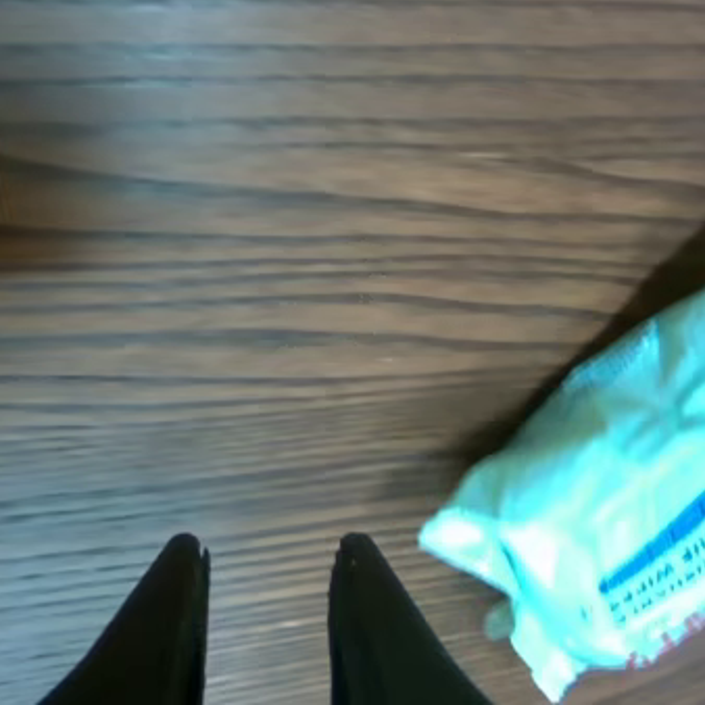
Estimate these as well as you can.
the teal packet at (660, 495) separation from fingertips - 109 millimetres
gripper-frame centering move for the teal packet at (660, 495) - 92 millimetres to the right; 29 millimetres down
